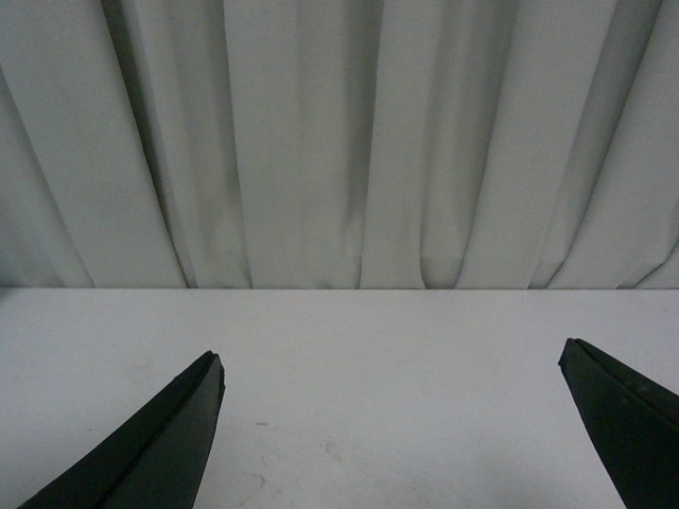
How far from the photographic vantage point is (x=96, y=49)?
40.3 cm

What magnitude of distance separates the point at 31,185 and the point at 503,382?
587mm

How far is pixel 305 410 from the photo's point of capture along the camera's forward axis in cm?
41.1

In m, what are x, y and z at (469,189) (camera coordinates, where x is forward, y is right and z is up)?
(0.484, 0.148, 0.081)

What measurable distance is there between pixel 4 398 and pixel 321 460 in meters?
0.337

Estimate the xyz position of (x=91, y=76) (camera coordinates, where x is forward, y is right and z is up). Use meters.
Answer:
(0.416, -0.246, 0.182)

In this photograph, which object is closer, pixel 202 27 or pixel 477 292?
pixel 202 27

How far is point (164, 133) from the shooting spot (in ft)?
1.438

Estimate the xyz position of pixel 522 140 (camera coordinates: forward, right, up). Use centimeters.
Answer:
(42.6, 18.5, 12.1)

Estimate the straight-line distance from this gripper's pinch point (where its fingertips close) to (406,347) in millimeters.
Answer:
402

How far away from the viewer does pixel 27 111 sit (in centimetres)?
43.6

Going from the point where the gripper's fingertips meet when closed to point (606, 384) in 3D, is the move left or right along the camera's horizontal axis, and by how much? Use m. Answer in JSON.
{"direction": "right", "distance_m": 0.044}

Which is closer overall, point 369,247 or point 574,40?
point 574,40

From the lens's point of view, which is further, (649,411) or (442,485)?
(442,485)

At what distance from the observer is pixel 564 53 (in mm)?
377

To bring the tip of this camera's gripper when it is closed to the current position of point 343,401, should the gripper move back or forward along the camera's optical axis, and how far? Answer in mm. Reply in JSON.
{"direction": "forward", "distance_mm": 320}

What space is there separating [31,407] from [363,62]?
1.568 feet

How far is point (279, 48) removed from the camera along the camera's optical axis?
38.9cm

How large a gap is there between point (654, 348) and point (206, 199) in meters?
0.549

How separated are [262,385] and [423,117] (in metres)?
0.320

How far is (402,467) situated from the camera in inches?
14.11

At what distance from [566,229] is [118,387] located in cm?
53.8

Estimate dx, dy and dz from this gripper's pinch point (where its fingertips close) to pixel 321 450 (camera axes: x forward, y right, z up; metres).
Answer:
(0.273, -0.024, -0.147)

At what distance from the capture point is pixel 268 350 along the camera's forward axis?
485 millimetres

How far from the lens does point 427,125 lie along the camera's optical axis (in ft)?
1.427

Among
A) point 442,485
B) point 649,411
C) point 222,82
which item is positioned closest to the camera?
point 649,411

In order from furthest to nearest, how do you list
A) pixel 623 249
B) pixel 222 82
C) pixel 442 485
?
1. pixel 623 249
2. pixel 222 82
3. pixel 442 485
